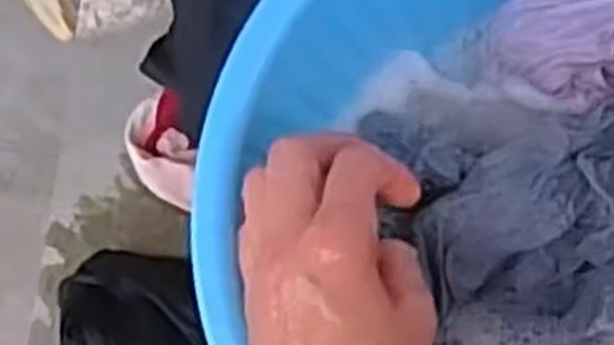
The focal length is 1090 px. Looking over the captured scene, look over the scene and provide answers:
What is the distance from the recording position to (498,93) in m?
0.609

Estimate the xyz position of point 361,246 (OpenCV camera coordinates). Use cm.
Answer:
(2.2, 3.0, 44.2)

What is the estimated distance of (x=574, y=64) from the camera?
0.558 metres

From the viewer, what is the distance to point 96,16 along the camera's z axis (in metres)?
1.167

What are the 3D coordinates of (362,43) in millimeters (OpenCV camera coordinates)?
(29, -67, 570)

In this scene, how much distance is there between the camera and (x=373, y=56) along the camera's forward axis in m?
0.583

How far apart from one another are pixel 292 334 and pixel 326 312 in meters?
0.017

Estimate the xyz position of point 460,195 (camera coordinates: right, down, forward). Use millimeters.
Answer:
(76, 11, 538)

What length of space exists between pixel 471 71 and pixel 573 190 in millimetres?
124

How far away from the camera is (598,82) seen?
567 millimetres

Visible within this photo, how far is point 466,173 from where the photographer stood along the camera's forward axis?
1.787 feet

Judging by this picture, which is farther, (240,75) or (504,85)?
(504,85)

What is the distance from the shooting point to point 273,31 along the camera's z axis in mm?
515

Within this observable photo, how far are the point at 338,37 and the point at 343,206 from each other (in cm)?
12.6

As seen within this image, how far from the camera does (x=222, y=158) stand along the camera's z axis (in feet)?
1.688

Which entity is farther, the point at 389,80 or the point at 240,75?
the point at 389,80

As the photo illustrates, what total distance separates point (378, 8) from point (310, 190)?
13.5cm

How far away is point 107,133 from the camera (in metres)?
1.143

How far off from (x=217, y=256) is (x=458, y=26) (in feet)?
0.684

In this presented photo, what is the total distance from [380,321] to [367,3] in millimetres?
182
